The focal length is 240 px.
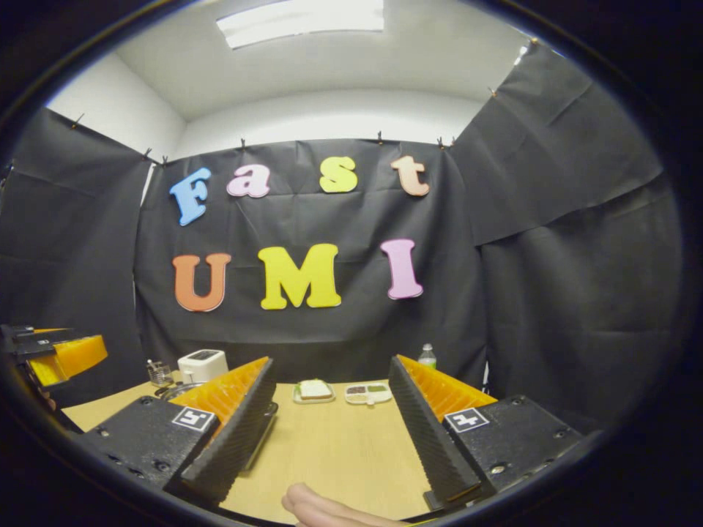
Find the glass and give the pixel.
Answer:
(159, 373)

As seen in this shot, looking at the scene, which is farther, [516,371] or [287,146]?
[287,146]

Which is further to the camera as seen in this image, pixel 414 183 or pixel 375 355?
pixel 414 183

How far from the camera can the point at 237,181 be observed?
108.9cm

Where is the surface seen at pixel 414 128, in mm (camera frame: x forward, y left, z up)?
(1559, -535, 1228)

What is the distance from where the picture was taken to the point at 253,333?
0.937m

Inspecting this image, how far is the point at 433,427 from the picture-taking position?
69mm

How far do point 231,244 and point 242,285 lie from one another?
233mm

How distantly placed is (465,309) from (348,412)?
758 mm

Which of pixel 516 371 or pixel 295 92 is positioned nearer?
pixel 516 371

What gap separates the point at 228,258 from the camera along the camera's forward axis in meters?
0.997

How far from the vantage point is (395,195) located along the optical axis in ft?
3.861

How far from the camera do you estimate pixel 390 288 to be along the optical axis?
105.5 centimetres

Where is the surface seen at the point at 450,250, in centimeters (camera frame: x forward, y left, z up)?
(111.8, -50.3, 7.5)

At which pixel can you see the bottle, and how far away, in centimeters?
[425,356], 67.6 centimeters

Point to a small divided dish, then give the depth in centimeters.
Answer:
(367, 393), 69.6 centimeters

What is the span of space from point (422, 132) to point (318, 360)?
1905 mm

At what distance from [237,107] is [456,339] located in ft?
8.701

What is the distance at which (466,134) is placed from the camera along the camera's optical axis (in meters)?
1.069

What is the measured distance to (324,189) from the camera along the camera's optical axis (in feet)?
3.806

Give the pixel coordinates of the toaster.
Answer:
(202, 364)

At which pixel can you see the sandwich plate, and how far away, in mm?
(315, 391), 683 mm
